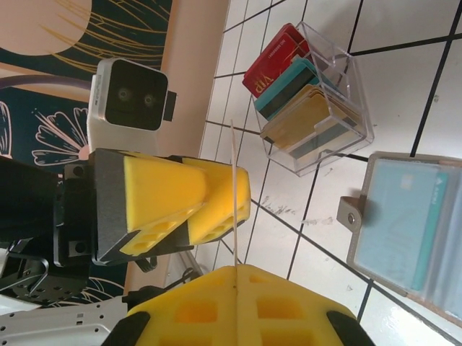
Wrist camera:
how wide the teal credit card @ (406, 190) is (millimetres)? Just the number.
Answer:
56
